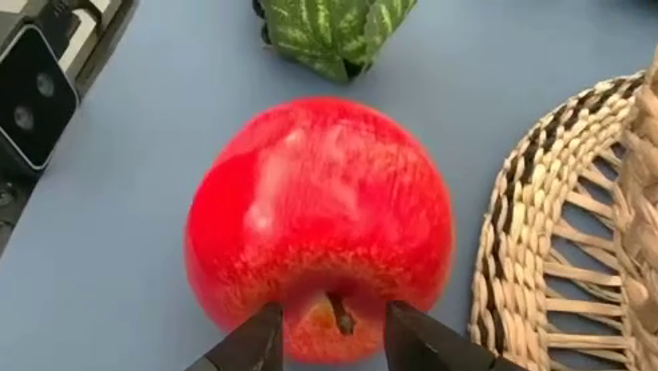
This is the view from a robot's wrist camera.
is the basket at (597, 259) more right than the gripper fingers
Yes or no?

Yes.

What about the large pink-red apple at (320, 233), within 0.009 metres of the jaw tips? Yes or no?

No.

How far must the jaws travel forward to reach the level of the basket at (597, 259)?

76 millimetres.

